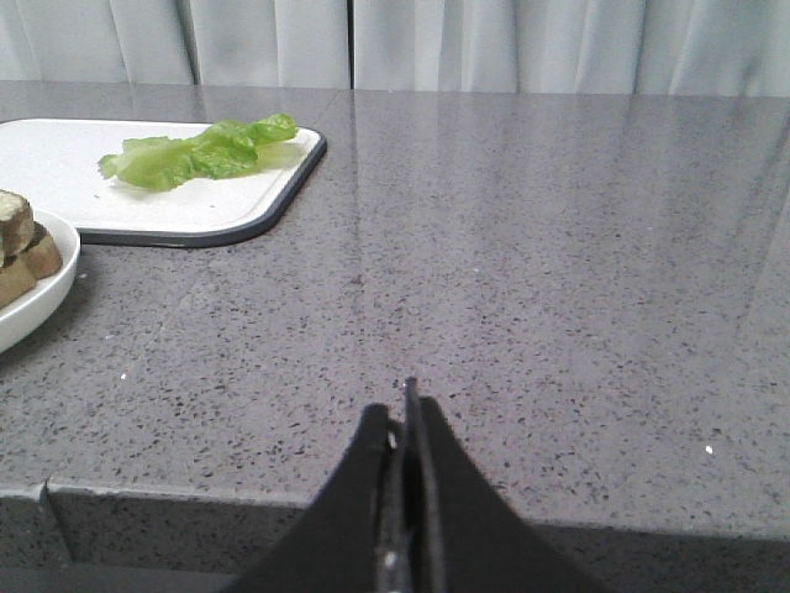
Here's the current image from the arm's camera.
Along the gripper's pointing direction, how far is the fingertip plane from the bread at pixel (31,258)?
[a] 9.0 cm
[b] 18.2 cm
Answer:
[b]
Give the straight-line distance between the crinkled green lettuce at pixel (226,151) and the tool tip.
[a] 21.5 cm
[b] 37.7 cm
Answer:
[b]
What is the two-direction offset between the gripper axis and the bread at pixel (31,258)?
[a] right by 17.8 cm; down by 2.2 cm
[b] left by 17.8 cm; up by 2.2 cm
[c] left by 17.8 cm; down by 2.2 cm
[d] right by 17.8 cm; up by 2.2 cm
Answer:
[c]
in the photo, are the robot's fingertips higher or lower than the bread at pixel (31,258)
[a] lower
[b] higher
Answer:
[a]
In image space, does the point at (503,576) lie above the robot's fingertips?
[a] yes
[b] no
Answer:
[b]
